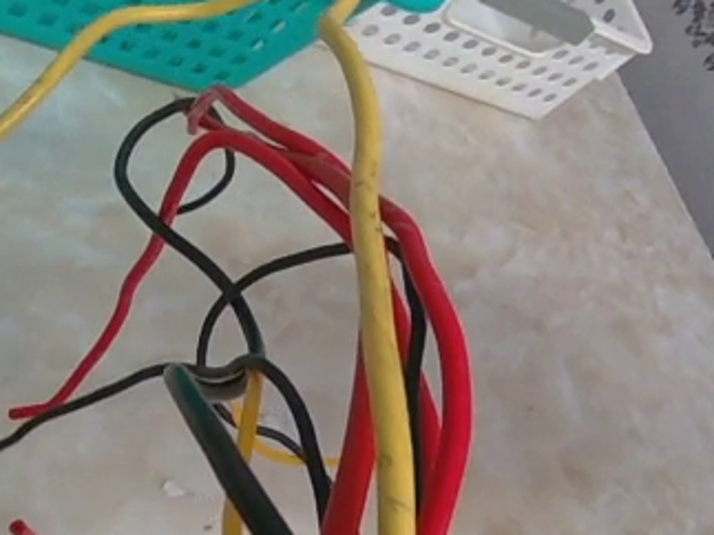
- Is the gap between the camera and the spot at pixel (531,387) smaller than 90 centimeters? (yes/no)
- yes
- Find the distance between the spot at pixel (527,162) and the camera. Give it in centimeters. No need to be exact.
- around 54 centimeters
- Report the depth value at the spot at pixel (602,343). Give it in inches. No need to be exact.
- around 19 inches
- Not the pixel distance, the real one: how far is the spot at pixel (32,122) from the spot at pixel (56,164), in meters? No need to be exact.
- around 0.02 meters
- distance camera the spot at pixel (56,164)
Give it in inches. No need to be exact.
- around 12 inches
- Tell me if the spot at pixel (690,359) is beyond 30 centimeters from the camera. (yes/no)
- yes
